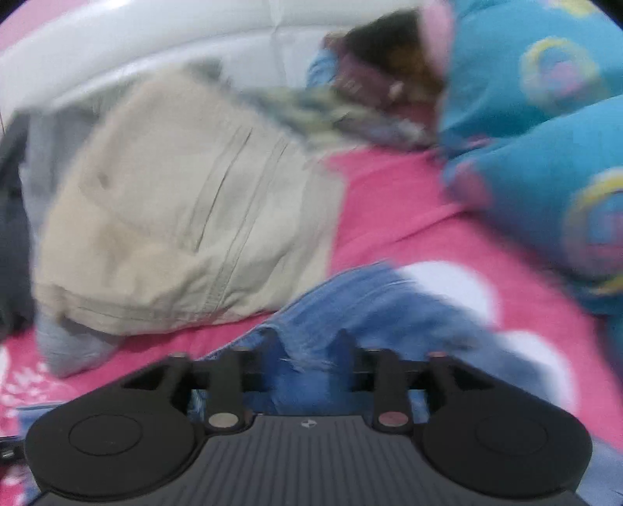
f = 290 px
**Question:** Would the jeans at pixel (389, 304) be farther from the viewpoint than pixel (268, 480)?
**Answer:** Yes

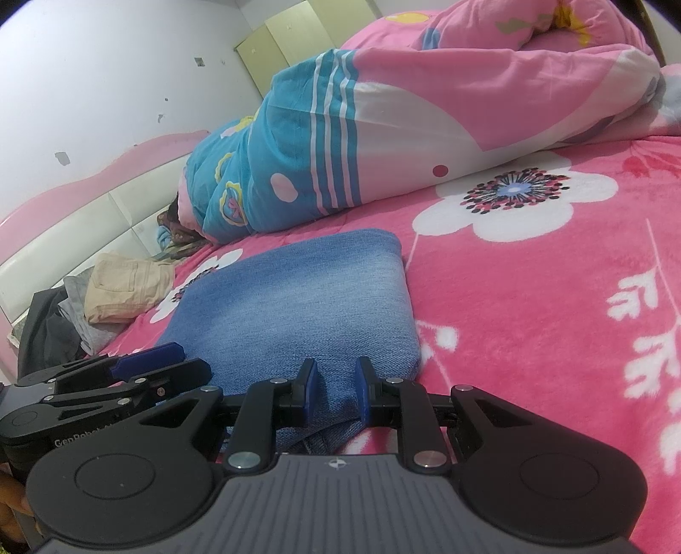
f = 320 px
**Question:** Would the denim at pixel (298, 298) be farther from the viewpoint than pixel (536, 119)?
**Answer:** No

